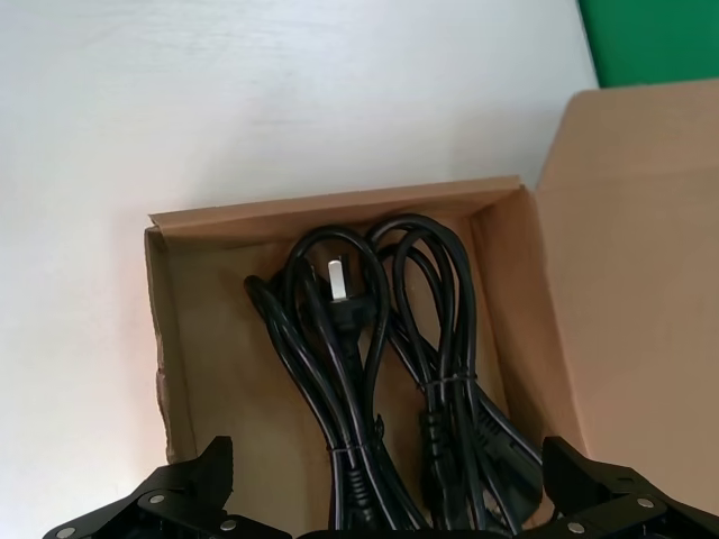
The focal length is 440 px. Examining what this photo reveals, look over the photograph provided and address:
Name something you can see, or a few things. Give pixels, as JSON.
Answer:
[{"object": "power cables", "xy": [381, 372]}]

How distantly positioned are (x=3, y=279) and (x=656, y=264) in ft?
1.019

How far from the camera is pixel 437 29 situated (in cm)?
28.6

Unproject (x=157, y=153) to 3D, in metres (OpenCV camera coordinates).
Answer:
(-0.103, -0.060, 0.221)

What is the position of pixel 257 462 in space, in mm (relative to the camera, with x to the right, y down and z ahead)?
(-50, 91, 209)

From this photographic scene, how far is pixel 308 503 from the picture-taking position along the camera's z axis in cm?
21.3

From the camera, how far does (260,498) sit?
0.207 metres

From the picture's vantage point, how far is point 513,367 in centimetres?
24.5

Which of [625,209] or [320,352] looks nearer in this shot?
[320,352]

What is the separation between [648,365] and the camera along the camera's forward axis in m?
0.216

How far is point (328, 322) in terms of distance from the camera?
18.8cm

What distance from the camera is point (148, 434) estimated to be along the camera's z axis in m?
0.200

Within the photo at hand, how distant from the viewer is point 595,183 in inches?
8.74

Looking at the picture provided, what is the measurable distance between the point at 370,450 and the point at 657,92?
0.759 feet

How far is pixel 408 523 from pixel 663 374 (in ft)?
0.474

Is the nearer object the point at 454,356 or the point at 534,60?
the point at 454,356

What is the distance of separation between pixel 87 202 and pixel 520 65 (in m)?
0.281

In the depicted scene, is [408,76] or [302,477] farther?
[408,76]
